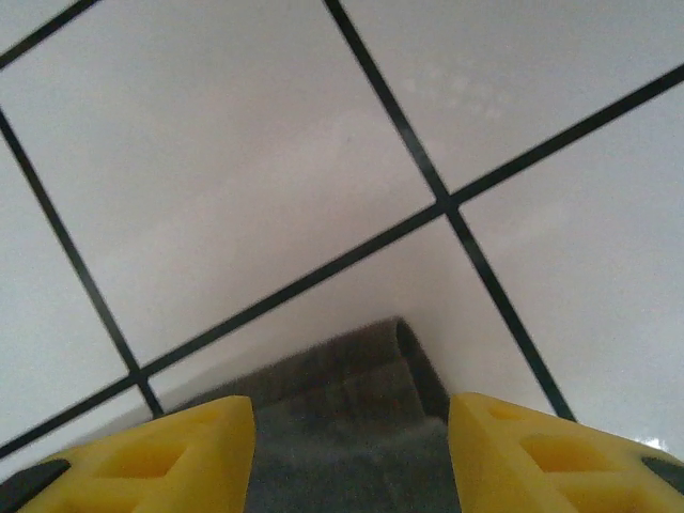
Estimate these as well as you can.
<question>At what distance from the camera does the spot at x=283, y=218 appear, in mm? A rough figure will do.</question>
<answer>115</answer>
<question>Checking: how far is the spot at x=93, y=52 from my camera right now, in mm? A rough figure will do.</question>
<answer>119</answer>
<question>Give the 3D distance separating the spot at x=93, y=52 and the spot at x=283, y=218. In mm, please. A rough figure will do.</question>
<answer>73</answer>
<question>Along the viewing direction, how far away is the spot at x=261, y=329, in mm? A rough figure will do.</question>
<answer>117</answer>
